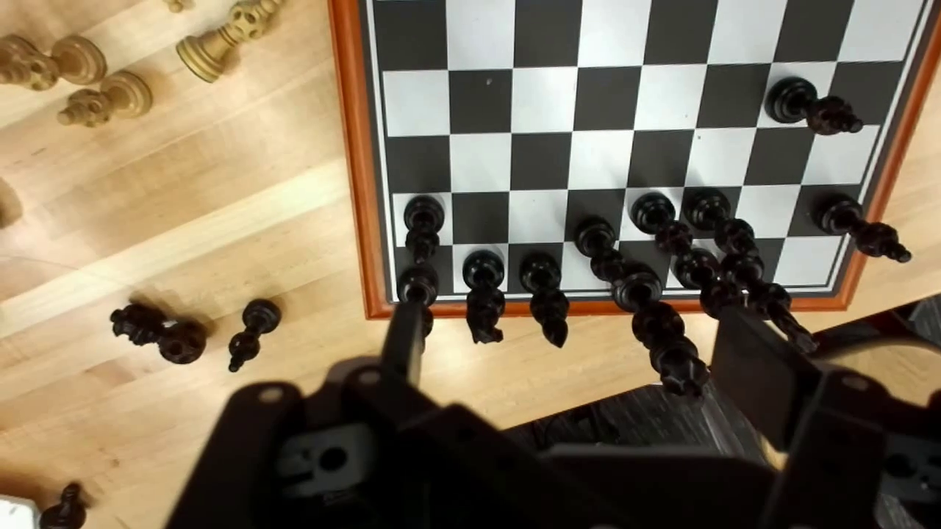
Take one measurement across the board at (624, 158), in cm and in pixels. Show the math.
Actual size ≈ 36.5 cm
Opposite edges: (348, 158), (901, 158)
Apparent size = 901 − 348 = 553 px
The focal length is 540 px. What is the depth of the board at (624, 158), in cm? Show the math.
Distance from the camera = focal length × actual size / apparent size = 540 × 36.5 / 553 = 35.6 cm
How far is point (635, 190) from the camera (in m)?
0.366
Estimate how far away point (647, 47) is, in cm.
32.3
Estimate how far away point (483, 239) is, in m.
0.381
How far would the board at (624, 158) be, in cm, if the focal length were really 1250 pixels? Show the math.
Distance from the camera = focal length × actual size / apparent size = 1250 × 36.5 / 553 = 82.5 cm
